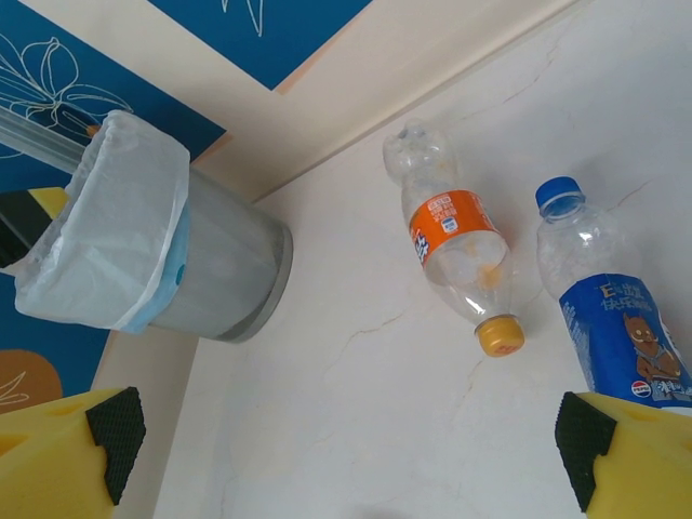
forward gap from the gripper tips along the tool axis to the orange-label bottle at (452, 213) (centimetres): 25.4
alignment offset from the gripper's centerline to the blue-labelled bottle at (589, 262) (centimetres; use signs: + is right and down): [14.7, 4.5]
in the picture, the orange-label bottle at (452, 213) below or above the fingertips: above
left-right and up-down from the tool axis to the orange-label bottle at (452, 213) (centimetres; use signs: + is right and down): [8.4, 4.9]
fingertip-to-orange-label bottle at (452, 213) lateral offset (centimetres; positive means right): 8.4
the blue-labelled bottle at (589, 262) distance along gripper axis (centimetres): 16.2
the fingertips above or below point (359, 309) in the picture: below
